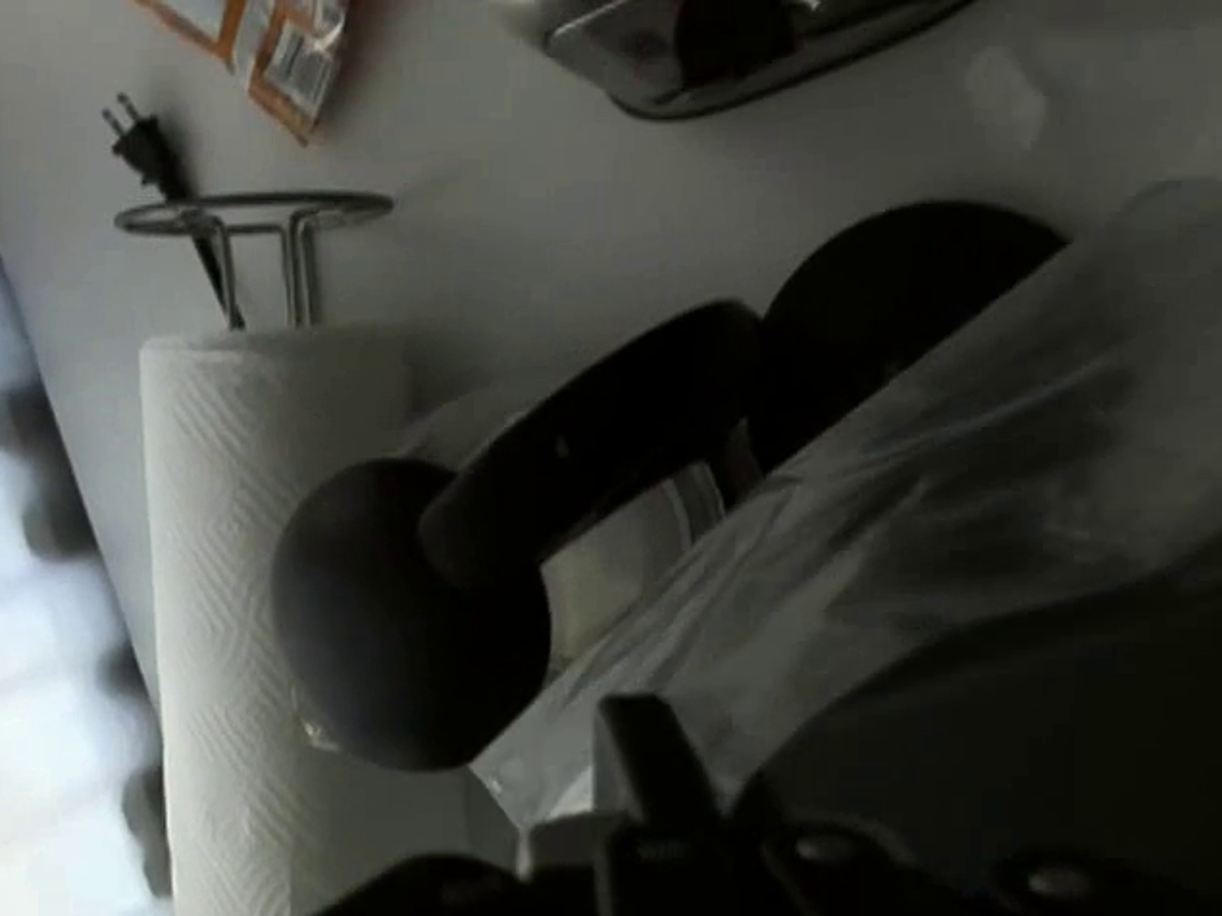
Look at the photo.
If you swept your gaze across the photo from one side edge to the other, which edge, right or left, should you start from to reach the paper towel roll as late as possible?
right
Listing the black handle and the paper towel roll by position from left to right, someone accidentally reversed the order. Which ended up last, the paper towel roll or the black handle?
the paper towel roll
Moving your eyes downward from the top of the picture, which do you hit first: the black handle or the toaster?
the toaster
